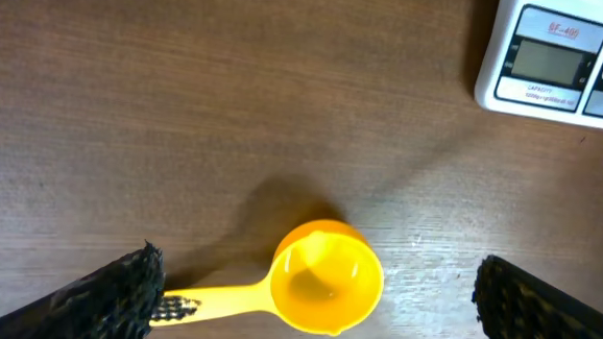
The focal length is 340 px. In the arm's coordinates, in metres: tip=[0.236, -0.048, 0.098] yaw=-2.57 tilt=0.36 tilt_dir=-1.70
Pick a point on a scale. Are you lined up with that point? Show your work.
Scale: at (559, 68)
Where the gripper would land: (279, 175)
Error right in the image ≈ 0.175 m
Error up in the image ≈ 0.065 m
Image right, in the arm's axes = (cos(yaw), sin(yaw)) = (cos(-2.57), sin(-2.57)) = (-0.841, -0.541)
Image up, in the arm's axes = (-sin(yaw), cos(yaw)) = (0.541, -0.841)
Move = error right × image right + error up × image up = 0.175 × (-0.841, -0.541) + 0.065 × (0.541, -0.841) = (-0.112, -0.149) m
Target = tip + move = (0.236, -0.048) + (-0.112, -0.149) = (0.124, -0.197) m
Length of the move = √((-0.112)² + (-0.149)²) = 0.186 m
Lined up (within 0.02 m)? 0.186 ≥ 0.02, so no
